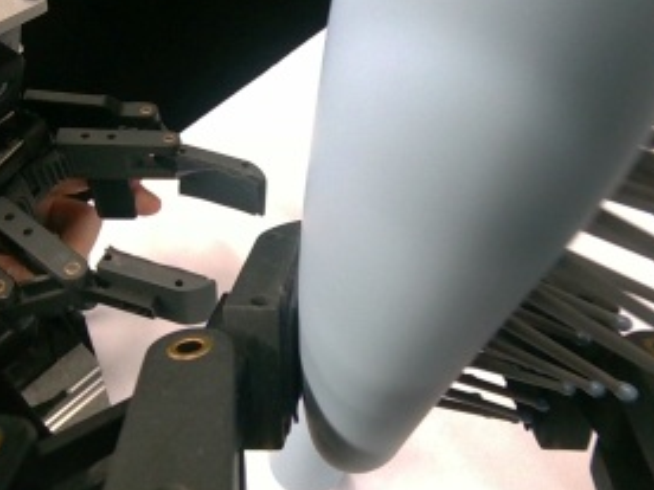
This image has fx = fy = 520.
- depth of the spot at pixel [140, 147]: 22 cm
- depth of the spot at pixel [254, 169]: 22 cm
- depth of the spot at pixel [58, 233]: 24 cm
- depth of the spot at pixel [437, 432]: 20 cm
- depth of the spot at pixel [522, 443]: 19 cm
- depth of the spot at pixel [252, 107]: 45 cm
